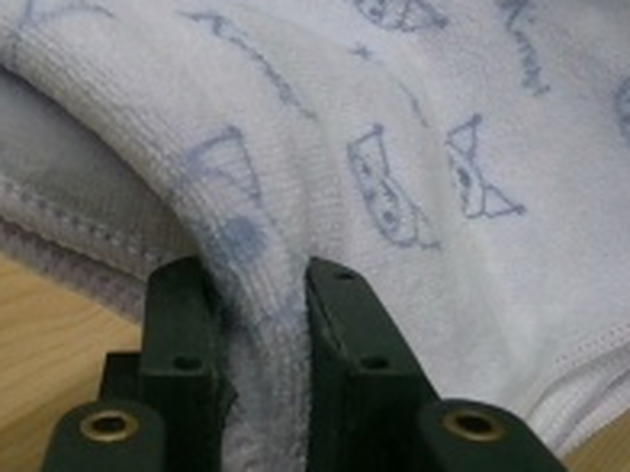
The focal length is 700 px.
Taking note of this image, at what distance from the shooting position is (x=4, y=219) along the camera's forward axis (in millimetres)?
107

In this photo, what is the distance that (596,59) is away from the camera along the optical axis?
19.7 cm

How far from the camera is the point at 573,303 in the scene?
17.8cm

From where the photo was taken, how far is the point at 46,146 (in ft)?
0.319

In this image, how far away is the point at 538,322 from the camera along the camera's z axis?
0.567 feet

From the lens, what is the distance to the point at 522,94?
0.187 metres

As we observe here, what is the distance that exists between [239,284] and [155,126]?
0.077 feet

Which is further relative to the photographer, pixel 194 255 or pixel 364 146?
pixel 364 146

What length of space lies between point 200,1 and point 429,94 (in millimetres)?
66

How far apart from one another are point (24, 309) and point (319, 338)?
21.1 centimetres

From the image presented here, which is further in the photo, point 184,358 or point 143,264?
point 143,264

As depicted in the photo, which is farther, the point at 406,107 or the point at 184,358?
the point at 406,107

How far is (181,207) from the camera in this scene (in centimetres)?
9.1

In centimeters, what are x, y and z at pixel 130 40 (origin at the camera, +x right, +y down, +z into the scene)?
(-2.6, -2.8, 9.6)

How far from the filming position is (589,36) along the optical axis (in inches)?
7.77

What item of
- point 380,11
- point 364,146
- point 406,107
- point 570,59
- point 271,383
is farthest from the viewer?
point 570,59

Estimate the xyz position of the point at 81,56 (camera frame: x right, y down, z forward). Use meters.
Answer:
(-0.031, -0.024, 0.090)

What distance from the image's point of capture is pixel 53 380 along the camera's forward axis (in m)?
0.246

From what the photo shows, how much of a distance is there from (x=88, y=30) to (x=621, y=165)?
14.7 cm

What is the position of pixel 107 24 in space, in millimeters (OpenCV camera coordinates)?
(-29, -30, 96)

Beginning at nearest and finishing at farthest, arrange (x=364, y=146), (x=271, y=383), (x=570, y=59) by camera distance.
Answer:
(x=271, y=383)
(x=364, y=146)
(x=570, y=59)

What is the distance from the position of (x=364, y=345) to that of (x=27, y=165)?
0.056m

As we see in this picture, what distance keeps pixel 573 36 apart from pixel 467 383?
0.101m
